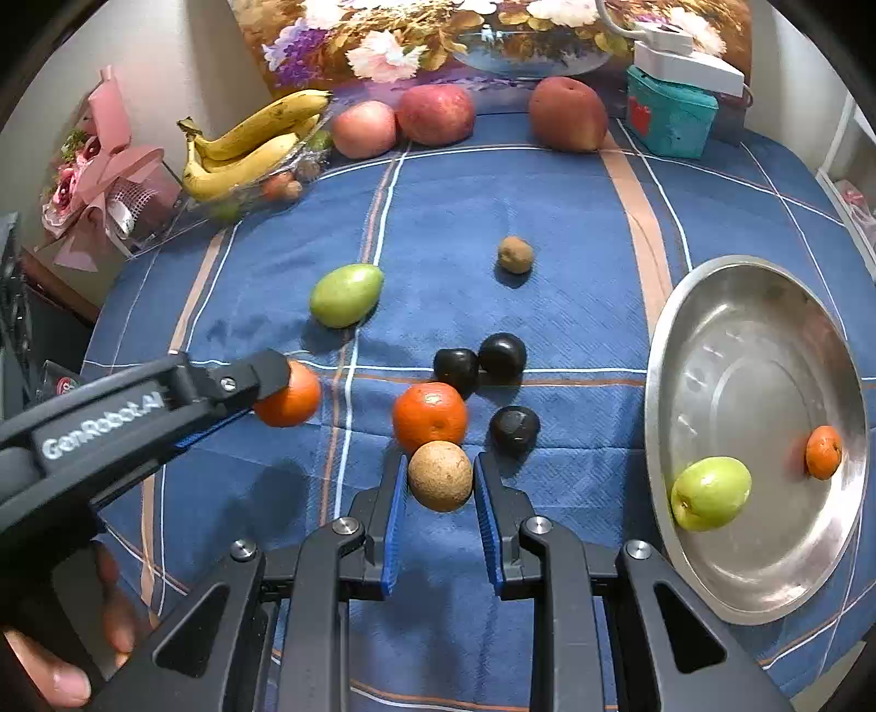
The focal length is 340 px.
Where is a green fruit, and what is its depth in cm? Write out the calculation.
Location: (346, 294)
Endpoints: (311, 314), (384, 277)
Size in the image = sqrt((384 - 311)^2 + (314 - 277)^2) = 82 px
True size ≈ 5.4 cm
Distance = focal length * true size / size in the image = 340 * 5.4 / 82 = 22.4 cm
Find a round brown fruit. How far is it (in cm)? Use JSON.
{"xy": [439, 475], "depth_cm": 11.3}
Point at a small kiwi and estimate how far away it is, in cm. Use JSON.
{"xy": [514, 254], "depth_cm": 19.8}
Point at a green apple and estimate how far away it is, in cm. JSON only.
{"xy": [710, 493], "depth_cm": 11.4}
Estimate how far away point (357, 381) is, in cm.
21.1
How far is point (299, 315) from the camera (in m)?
0.24
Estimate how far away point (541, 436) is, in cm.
17.7
